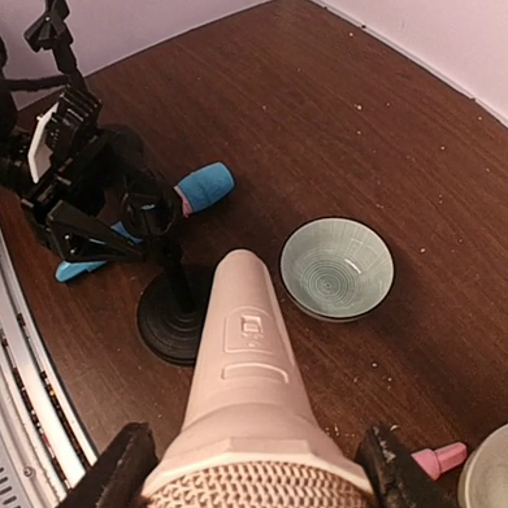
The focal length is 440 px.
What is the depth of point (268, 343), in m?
0.126
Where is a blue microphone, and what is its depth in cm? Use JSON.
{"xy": [208, 185], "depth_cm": 50.7}
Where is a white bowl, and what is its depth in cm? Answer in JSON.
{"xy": [335, 263], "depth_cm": 45.3}
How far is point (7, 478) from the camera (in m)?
0.340
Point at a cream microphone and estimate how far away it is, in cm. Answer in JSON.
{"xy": [251, 459], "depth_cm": 6.5}
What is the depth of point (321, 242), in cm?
45.2
